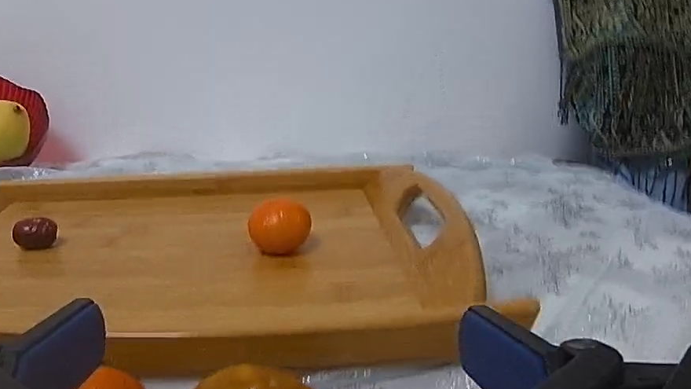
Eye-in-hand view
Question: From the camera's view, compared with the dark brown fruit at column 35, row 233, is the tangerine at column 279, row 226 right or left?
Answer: right

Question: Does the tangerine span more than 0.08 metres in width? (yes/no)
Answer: no

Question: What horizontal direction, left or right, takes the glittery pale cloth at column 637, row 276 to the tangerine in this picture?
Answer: left

